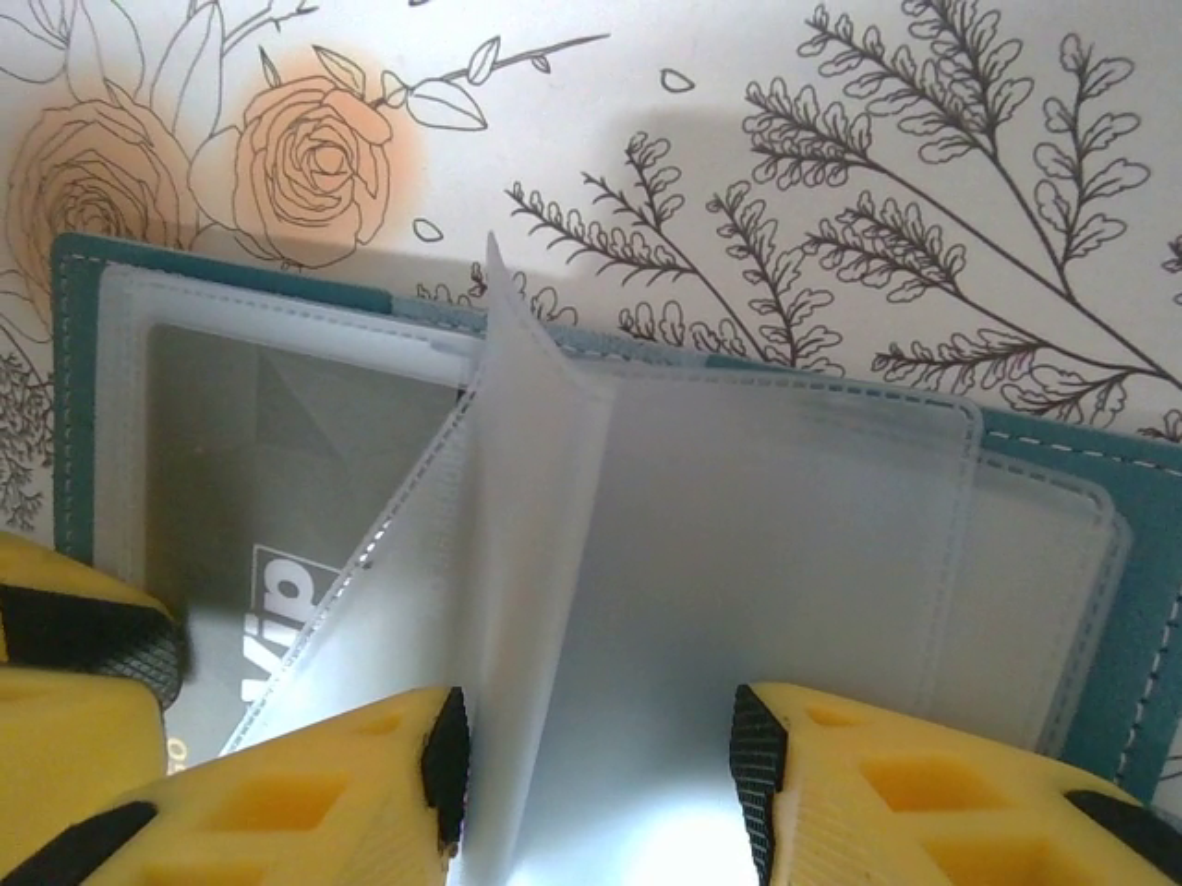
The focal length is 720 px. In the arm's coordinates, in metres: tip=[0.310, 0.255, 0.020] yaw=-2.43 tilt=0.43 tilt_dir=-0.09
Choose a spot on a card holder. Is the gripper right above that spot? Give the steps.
Card holder: at (84, 368)
Spot straight below the gripper: (608, 712)
Error right in the image ~ -0.090 m
Error up in the image ~ 0.046 m
Image right, in the arm's axes = (cos(yaw), sin(yaw)) = (cos(-2.43), sin(-2.43)) = (-0.757, -0.653)
Image up, in the arm's axes = (-sin(yaw), cos(yaw)) = (0.653, -0.757)
Move = error right * image right + error up * image up = -0.090 * (-0.757, -0.653) + 0.046 * (0.653, -0.757) = (0.098, 0.024) m
Goal = tip + move = (0.310, 0.255) + (0.098, 0.024) = (0.408, 0.279) m
Length of the move = sqrt(0.098**2 + 0.024**2) = 0.101 m
Lined up (within 0.02 m)? 0.101 >= 0.02, so no
